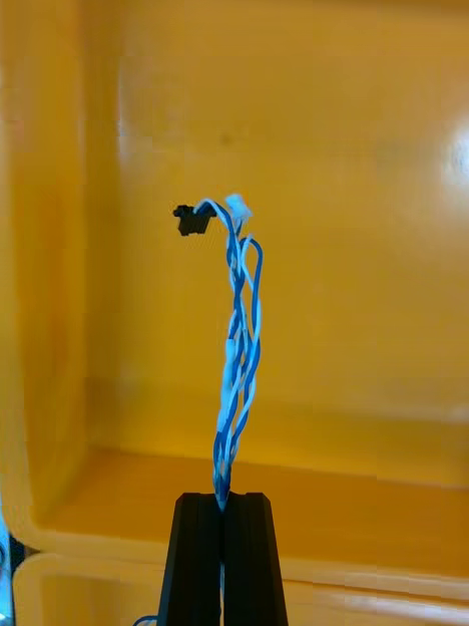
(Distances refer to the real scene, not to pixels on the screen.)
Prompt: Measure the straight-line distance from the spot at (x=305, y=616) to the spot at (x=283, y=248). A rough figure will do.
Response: From the spot at (x=305, y=616) to the spot at (x=283, y=248) it is 29 cm.

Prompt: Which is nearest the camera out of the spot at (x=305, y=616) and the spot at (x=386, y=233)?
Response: Comparing the spot at (x=305, y=616) with the spot at (x=386, y=233), the nearer to the camera is the spot at (x=386, y=233).

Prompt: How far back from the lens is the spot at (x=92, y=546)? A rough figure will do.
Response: The range from the camera to the spot at (x=92, y=546) is 21 cm.

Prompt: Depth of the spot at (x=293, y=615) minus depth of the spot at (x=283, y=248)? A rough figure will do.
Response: From the camera, the spot at (x=293, y=615) is more distant than the spot at (x=283, y=248) by 9 cm.

